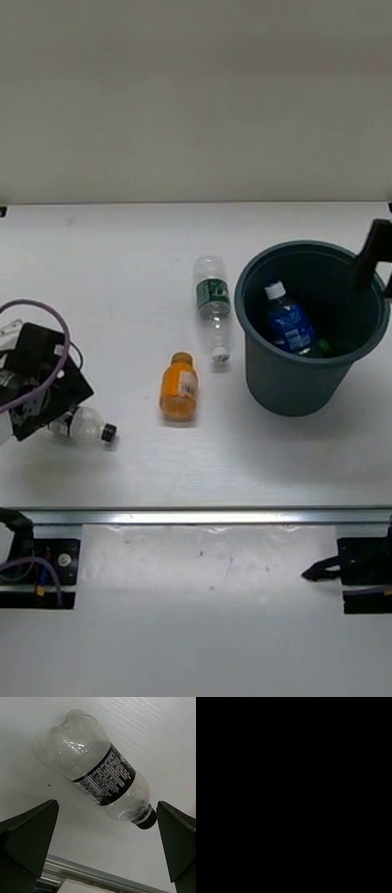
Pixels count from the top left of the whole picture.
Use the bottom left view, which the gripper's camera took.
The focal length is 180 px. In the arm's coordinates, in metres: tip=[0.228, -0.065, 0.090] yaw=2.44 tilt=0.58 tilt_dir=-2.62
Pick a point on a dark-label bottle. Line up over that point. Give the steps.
Dark-label bottle: pixel (100, 780)
Spot straight below the gripper: (101, 792)
Offset right in the image: about -0.001 m
Offset up in the image: about 0.014 m
Image right, in the arm's axes = (cos(yaw), sin(yaw)) = (cos(2.44), sin(2.44)) = (-0.764, 0.645)
Image up, in the arm's axes = (-sin(yaw), cos(yaw)) = (-0.645, -0.764)
Move = offset right * image right + offset up * image up = -0.001 * (-0.764, 0.645) + 0.014 * (-0.645, -0.764) = (-0.008, -0.011) m
Goal = tip + move = (0.228, -0.065) + (-0.008, -0.011) = (0.220, -0.076) m
Distance to move = sqrt((-0.008)^2 + (-0.011)^2) = 0.014 m
Already lined up (within 0.02 m)? 0.014 < 0.02, so yes
